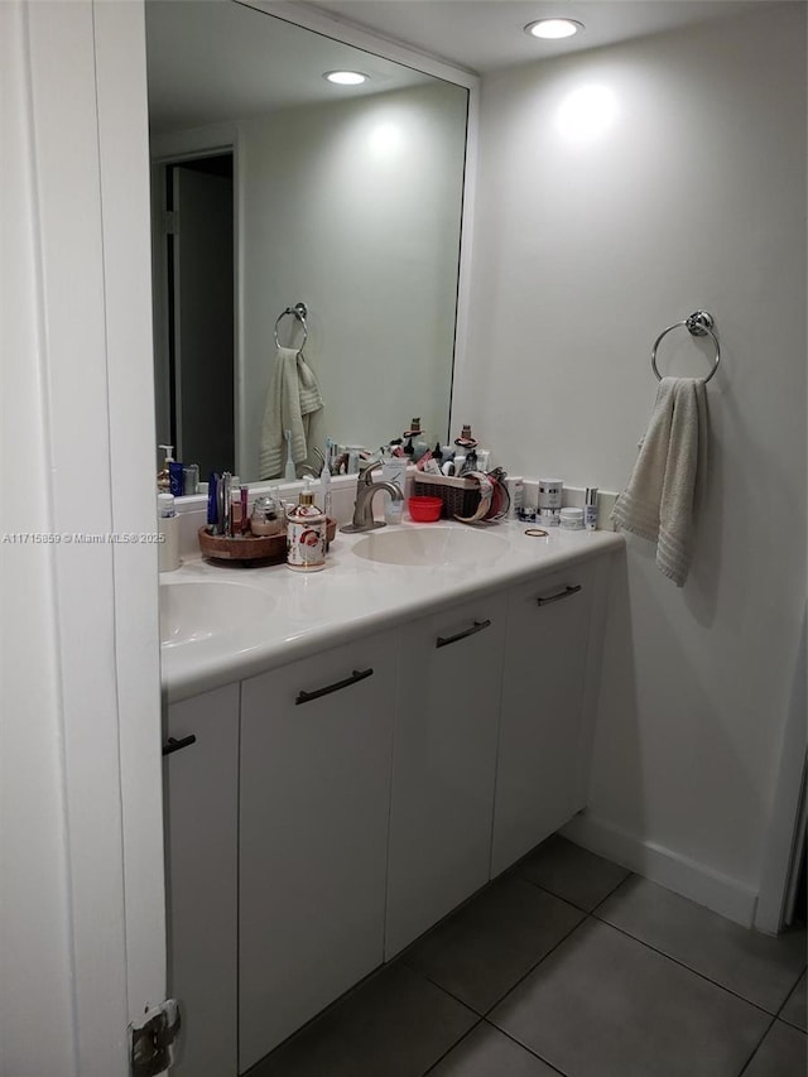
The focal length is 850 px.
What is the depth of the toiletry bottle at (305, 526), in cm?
180.7
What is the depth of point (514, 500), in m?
2.35
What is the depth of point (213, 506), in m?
1.85
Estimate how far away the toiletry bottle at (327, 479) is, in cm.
207.0
